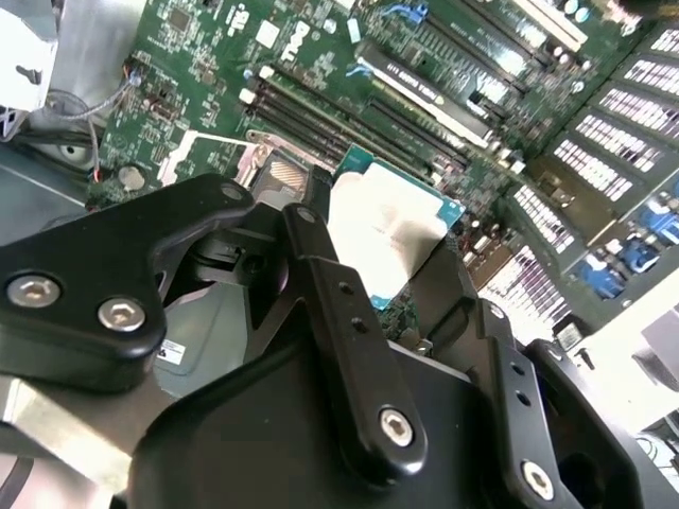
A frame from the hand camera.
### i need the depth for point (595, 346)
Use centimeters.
Around 21.3 centimeters.

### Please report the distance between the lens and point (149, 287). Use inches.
It's roughly 2.8 inches from the lens.

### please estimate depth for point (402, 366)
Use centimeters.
8.6 centimeters or so.

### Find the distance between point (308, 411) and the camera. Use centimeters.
Its depth is about 6.7 centimeters.

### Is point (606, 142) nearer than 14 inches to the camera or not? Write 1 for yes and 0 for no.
1

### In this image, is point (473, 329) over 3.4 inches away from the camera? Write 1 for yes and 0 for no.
1

